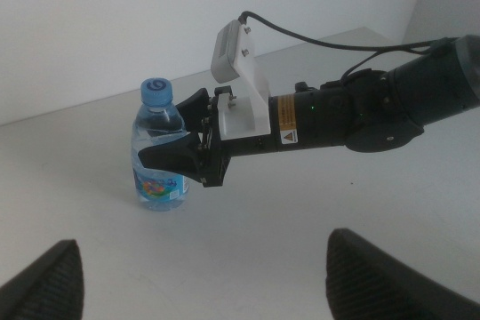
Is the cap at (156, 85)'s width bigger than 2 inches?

no

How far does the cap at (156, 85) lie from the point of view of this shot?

39.1 centimetres

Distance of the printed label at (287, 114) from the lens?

34.7 centimetres

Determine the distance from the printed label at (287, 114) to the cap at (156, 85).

12.9 centimetres

